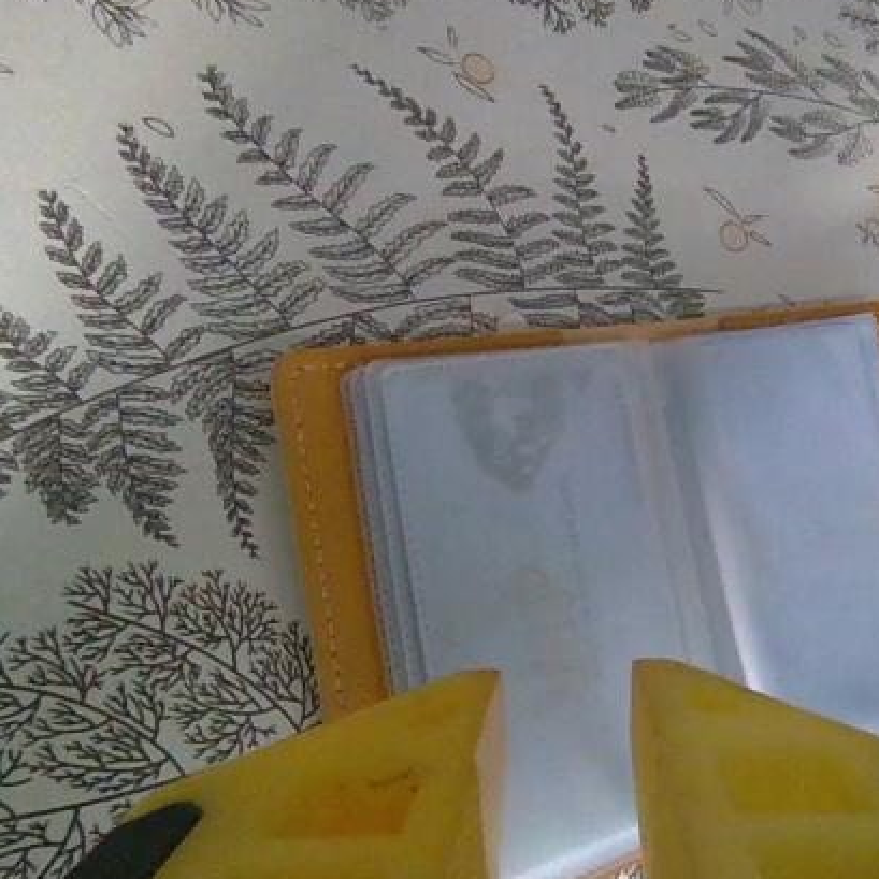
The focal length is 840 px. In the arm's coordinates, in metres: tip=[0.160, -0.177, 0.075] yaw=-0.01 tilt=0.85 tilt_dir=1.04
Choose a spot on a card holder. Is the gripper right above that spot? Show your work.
Card holder: pixel (553, 510)
Where the gripper would land: (413, 679)
Offset right in the picture ~ 0.027 m
Offset up in the picture ~ 0.029 m
Picture right, in the arm's axes = (cos(yaw), sin(yaw)) = (cos(-0.01), sin(-0.01)) = (1.000, -0.010)
Picture up, in the arm's axes = (-sin(yaw), cos(yaw)) = (0.010, 1.000)
Move = offset right * picture right + offset up * picture up = 0.027 * (1.000, -0.010) + 0.029 * (0.010, 1.000) = (0.027, 0.029) m
New position = tip + move = (0.160, -0.177) + (0.027, 0.029) = (0.187, -0.148) m
Distance to move = sqrt(0.027**2 + 0.029**2) = 0.040 m
Lined up (within 0.02 m)? 0.040 >= 0.02, so no
